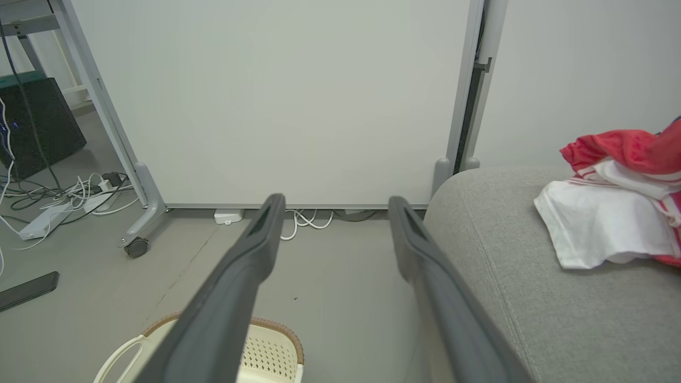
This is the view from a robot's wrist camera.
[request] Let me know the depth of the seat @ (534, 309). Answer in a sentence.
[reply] The camera is separated from the seat @ (534, 309) by 9.4 inches.
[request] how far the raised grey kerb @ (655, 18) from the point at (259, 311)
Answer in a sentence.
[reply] This image doesn't seem to have a raised grey kerb in it.
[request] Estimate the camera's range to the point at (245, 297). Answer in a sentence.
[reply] The point at (245, 297) appears at a camera distance of 2.8 inches.
